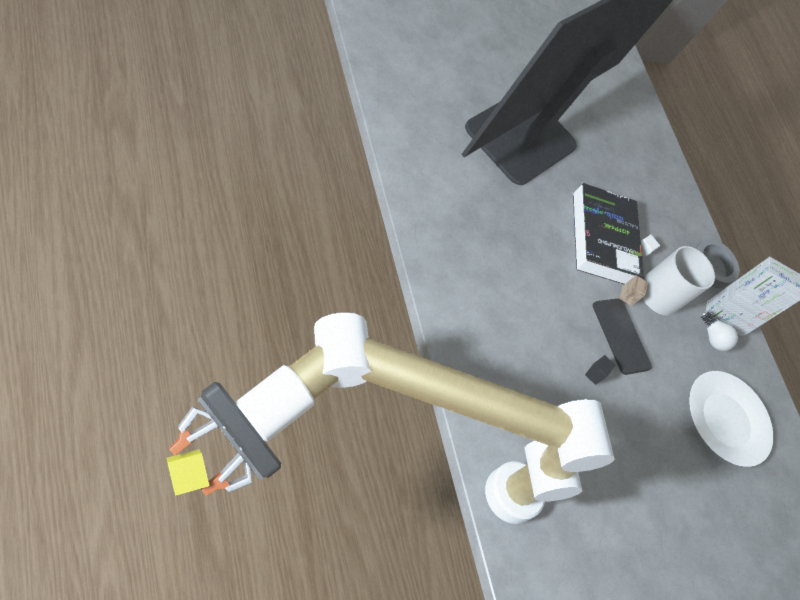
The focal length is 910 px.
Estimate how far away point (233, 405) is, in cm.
111.8
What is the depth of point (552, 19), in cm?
205.6
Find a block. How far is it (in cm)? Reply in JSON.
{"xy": [633, 290], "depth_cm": 168.5}
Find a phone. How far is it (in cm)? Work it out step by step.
Position in the image: (622, 336)
Opposite edges: (607, 300), (637, 372)
Size in pixels = sqrt((637 - 607)**2 + (372 - 300)**2) = 78 px
Actual size ~ 14.5 cm
Distance from the camera = focal length * actual size / size in pixels = 910 * 14.5 / 78 = 169.2 cm
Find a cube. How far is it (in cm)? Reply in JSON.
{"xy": [648, 245], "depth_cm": 177.5}
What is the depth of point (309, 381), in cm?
113.4
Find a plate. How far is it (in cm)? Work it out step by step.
Position in the image: (731, 418)
Opposite edges: (694, 382), (767, 455)
Size in pixels = sqrt((767 - 694)**2 + (455 - 382)**2) = 103 px
Actual size ~ 18.4 cm
Distance from the camera = focal length * actual size / size in pixels = 910 * 18.4 / 103 = 162.6 cm
